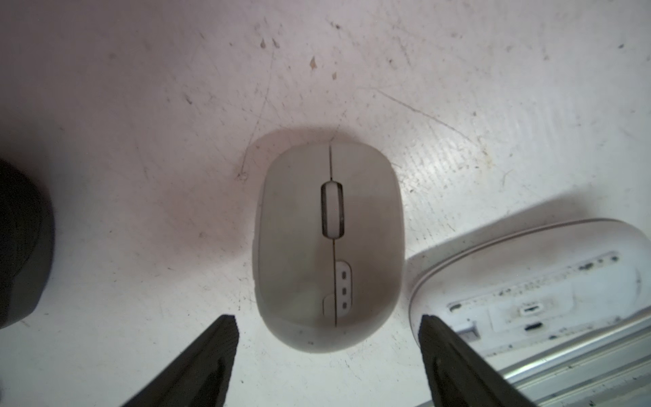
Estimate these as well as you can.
camera depth of the pale grey plastic computer mouse: 83 millimeters
the pale grey plastic computer mouse span across: 58 millimeters
